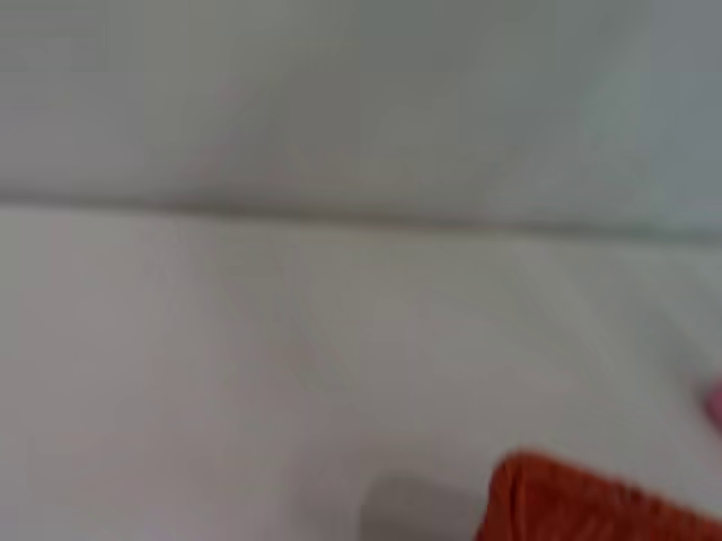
<question>Give me the range from the camera to pixel 422,482.
a: 44 cm
b: 21 cm</question>
<answer>a: 44 cm</answer>
